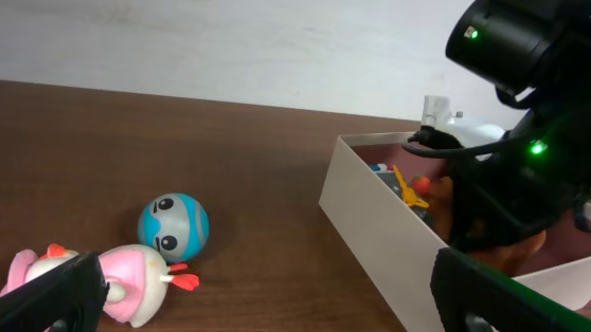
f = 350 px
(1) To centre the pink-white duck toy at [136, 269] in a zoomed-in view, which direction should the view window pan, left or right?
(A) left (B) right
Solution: A
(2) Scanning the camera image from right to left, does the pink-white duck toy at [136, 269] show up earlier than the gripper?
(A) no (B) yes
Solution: A
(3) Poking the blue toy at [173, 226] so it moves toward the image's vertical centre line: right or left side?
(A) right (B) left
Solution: B
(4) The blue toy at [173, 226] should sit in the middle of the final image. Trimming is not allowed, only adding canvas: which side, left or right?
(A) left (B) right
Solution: A
